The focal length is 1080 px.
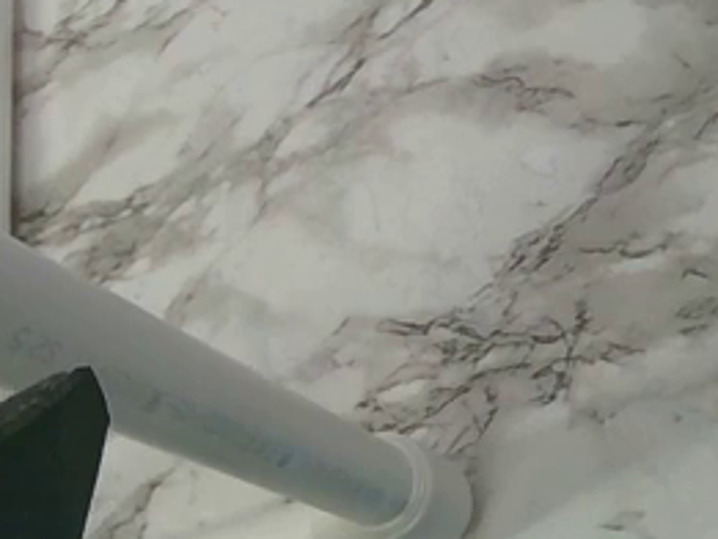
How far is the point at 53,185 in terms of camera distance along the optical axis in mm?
507

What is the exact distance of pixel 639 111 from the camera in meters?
0.383

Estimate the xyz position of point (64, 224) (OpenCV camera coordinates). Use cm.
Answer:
(-13.1, -2.0, 49.5)

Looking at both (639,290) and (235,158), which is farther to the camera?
(235,158)

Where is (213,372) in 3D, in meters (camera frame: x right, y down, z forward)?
(-0.030, 0.022, 0.233)

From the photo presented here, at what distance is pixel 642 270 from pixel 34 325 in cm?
23.2

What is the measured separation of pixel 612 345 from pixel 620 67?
10.7 centimetres

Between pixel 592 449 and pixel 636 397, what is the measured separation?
2.2 cm

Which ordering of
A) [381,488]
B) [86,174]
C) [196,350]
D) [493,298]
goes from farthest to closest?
[86,174] → [493,298] → [381,488] → [196,350]

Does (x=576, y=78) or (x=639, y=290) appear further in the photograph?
(x=576, y=78)

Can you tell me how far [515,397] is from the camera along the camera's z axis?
1.205 feet

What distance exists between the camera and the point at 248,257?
441 mm

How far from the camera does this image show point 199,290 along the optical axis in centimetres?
44.7

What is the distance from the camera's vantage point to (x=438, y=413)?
0.378 m

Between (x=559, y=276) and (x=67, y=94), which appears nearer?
(x=559, y=276)

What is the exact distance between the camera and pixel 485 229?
395mm

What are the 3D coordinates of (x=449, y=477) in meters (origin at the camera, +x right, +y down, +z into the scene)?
(0.029, 0.064, 0.334)

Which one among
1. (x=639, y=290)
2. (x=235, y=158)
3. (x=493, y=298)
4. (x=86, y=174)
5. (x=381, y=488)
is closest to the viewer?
(x=381, y=488)

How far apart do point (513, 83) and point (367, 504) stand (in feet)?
0.606

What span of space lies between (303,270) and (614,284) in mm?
125

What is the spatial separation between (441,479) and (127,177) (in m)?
0.230

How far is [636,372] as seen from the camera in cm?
35.0

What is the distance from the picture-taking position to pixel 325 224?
0.429 m
